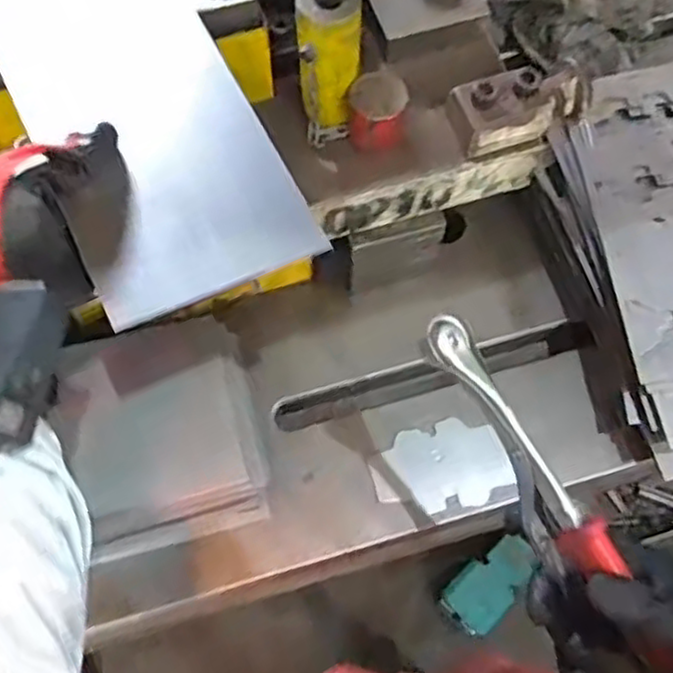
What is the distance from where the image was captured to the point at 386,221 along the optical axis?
540 millimetres

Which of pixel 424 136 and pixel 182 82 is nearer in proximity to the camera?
pixel 182 82

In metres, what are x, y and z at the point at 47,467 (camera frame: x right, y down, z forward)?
(-0.135, 0.061, 0.330)

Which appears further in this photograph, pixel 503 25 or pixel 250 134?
pixel 503 25

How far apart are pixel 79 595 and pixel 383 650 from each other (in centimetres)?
115.4

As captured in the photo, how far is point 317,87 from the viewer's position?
0.49 m

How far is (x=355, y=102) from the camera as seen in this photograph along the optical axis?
0.48m

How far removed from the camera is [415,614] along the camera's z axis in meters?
1.34

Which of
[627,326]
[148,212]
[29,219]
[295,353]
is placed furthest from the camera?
[295,353]

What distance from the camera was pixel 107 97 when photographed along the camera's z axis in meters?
0.41

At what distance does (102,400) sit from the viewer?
485 millimetres

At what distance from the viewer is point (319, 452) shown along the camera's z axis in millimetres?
561

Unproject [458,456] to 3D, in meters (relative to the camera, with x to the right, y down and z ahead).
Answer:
(0.096, 0.095, 0.563)

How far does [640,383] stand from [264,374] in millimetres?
285

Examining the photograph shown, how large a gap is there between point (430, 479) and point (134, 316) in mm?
292

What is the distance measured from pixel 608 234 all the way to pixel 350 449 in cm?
26.0

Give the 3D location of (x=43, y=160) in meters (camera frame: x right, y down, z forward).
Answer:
(-0.146, -0.087, 0.357)

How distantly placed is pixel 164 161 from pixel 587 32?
48.4 centimetres

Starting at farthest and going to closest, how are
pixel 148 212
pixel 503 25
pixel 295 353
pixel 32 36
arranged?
pixel 503 25 → pixel 295 353 → pixel 32 36 → pixel 148 212

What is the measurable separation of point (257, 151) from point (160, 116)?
6.1 cm

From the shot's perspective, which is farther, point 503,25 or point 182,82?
point 503,25

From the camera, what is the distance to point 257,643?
1.39 metres

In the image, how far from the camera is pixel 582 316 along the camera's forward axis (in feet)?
1.94
